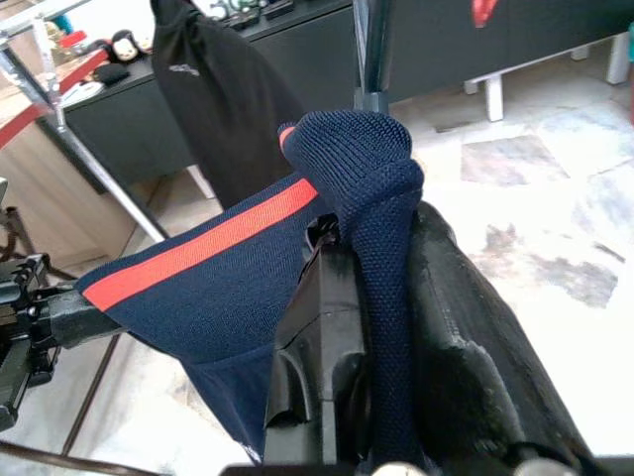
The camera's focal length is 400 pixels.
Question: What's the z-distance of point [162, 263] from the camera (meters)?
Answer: 0.145

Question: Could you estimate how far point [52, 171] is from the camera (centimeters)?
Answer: 122.1

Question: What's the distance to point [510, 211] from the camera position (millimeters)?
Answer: 1005

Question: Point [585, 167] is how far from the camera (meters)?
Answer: 1.021

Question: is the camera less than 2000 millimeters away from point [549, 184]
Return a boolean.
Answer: True

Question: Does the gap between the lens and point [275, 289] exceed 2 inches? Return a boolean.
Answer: True

